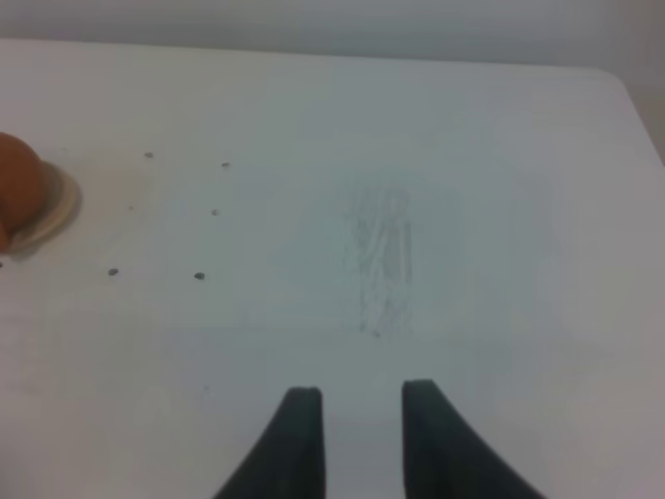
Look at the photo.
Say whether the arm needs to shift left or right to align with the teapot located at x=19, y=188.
left
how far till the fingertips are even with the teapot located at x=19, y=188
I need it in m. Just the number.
0.363
